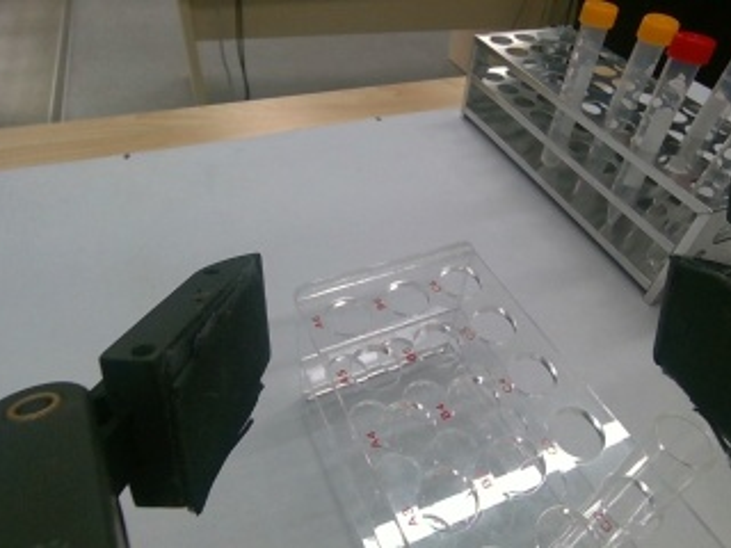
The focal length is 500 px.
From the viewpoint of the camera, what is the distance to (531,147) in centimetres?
37.9

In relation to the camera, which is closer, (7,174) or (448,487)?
(448,487)

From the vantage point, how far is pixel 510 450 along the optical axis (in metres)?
0.148

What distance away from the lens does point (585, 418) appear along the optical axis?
157 mm

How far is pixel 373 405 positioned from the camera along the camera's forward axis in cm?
15.7

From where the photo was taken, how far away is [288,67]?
2189mm

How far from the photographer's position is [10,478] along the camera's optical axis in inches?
2.10

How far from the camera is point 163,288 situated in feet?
0.928

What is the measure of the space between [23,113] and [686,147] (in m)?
2.048

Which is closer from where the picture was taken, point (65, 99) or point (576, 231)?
point (576, 231)

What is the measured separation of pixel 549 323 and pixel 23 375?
263 millimetres

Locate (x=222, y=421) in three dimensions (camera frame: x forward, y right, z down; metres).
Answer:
(0.080, -0.022, 0.023)

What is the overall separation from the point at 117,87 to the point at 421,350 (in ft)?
6.989

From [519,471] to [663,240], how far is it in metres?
0.191

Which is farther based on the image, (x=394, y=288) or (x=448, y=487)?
(x=394, y=288)

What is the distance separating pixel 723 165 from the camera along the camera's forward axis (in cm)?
23.9

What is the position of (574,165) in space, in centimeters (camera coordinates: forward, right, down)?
(32.1, 14.0, -7.3)

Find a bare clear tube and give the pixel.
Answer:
[659, 455]

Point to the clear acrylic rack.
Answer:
(446, 396)
